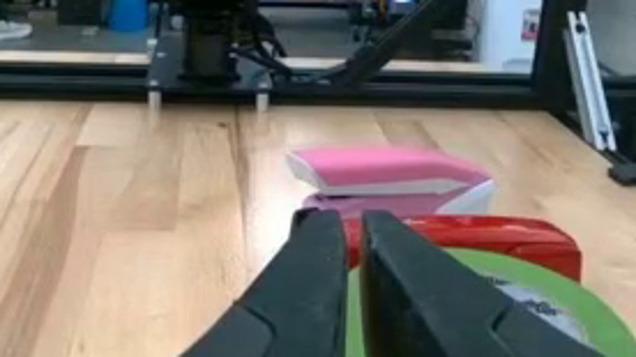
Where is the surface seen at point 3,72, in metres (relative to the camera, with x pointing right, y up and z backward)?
(-0.325, 0.109, -0.749)

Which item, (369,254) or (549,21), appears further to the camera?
(549,21)

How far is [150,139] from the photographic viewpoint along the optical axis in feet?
2.142

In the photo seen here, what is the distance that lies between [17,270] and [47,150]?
19.2 centimetres

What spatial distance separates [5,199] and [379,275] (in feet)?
1.636

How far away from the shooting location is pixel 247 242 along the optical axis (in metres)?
0.495

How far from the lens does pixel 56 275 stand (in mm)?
444

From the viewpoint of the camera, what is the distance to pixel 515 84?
0.825 meters

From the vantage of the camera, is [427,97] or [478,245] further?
[427,97]

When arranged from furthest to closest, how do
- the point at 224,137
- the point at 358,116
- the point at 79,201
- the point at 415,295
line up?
1. the point at 358,116
2. the point at 224,137
3. the point at 79,201
4. the point at 415,295

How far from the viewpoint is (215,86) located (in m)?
0.746

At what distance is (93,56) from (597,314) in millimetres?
646

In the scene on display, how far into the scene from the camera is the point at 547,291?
32.7 cm

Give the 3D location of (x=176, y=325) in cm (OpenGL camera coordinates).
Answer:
(-7.7, -7.9, -40.6)

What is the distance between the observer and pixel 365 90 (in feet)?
2.551

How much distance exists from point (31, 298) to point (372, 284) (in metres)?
0.369

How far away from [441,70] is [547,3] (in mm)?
137

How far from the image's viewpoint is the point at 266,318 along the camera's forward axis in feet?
0.239

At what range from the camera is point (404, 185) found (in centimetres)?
48.9

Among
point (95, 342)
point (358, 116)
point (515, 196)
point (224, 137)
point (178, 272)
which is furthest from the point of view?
point (358, 116)

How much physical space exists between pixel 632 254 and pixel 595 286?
0.208 ft

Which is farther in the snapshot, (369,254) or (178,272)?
(178,272)

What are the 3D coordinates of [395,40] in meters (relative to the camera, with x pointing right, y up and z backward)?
(0.078, 0.143, -0.763)
